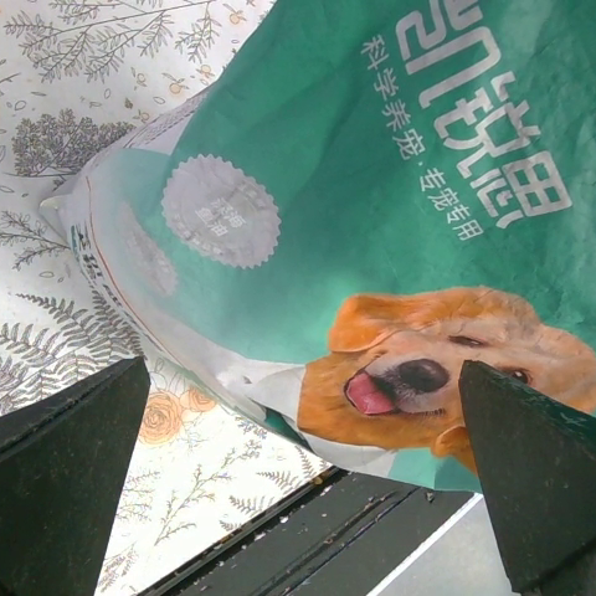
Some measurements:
the bag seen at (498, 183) offset from the jaw tips along pointing direction: 1 in
TCP lateral offset to the bag: right by 2 in
